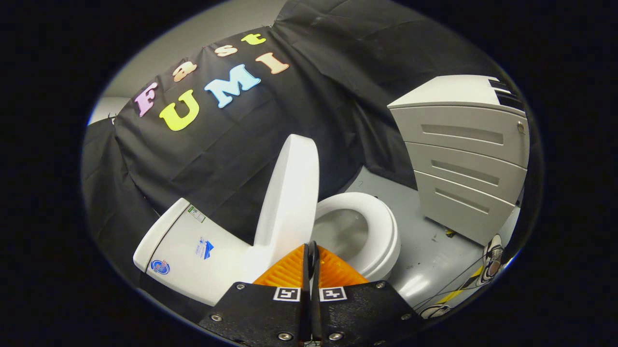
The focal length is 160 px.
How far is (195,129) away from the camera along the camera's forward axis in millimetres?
801

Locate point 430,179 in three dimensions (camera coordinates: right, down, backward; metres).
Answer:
(0.362, -0.003, -0.393)

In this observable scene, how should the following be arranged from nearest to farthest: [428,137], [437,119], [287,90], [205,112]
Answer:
[437,119], [428,137], [205,112], [287,90]

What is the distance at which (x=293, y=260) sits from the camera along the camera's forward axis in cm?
10.8

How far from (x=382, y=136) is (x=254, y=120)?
0.872 meters

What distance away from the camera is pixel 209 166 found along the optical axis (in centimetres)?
86.3

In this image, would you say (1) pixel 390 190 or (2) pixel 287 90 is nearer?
(1) pixel 390 190

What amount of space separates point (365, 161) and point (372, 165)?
0.069 meters

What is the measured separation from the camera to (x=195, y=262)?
242mm

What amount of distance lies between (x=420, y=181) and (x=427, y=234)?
28.2 centimetres

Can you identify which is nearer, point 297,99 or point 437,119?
point 437,119

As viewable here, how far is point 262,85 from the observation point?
0.906 meters

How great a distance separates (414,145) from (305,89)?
98.0 centimetres

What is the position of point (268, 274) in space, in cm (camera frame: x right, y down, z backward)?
(-3.1, 7.5, -8.7)

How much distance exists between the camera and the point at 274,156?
998mm

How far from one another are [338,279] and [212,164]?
3.449 feet

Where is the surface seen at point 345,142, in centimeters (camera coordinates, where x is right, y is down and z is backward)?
(24.6, -33.1, -116.4)

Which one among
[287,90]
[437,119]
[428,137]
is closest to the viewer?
[437,119]

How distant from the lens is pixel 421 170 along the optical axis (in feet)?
1.358

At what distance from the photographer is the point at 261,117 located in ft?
3.089

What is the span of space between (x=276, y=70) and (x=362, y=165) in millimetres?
1125

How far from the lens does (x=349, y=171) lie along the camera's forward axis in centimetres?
120.5
